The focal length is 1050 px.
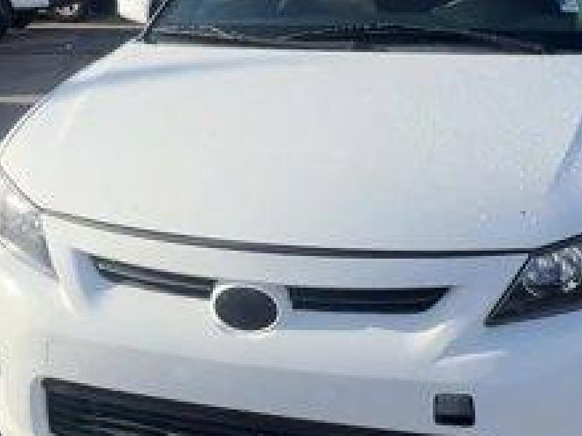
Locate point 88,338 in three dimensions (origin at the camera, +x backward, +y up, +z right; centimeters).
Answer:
(-232, -26, -44)

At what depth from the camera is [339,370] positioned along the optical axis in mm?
2154

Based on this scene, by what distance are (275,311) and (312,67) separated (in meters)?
1.13

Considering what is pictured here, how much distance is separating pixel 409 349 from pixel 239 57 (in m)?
1.45

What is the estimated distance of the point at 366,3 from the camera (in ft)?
12.3

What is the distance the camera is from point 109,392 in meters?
2.36

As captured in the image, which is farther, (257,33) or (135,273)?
(257,33)

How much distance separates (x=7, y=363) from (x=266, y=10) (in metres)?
1.77

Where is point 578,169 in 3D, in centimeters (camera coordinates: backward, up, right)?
(-242, 11, 66)

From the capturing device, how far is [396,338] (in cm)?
215

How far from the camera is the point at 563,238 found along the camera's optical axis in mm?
2216

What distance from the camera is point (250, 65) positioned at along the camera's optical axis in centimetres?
319

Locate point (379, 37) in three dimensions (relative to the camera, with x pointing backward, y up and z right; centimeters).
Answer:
(-346, 60, 29)

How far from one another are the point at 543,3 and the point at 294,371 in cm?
197

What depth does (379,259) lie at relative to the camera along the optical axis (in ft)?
7.11

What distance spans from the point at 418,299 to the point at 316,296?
21 centimetres

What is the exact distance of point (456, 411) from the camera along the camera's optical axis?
213 cm

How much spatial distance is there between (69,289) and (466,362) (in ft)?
2.95

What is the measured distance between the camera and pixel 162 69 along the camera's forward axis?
3236 mm

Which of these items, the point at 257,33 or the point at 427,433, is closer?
the point at 427,433

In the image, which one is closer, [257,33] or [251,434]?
[251,434]
